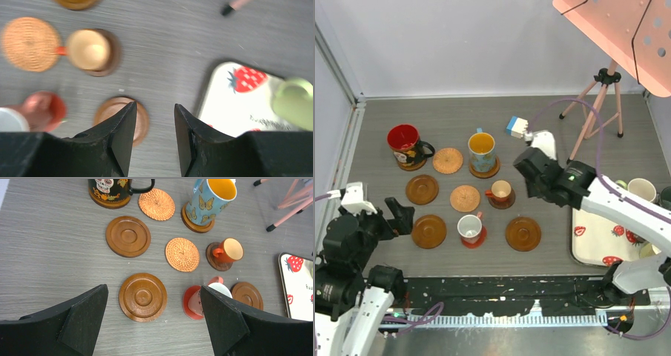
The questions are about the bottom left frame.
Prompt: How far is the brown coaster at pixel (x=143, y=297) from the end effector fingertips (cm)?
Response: About 21 cm.

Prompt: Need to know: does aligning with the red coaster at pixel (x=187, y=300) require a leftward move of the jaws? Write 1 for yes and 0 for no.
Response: 0

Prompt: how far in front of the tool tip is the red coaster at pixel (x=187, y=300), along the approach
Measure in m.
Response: About 0.11 m.

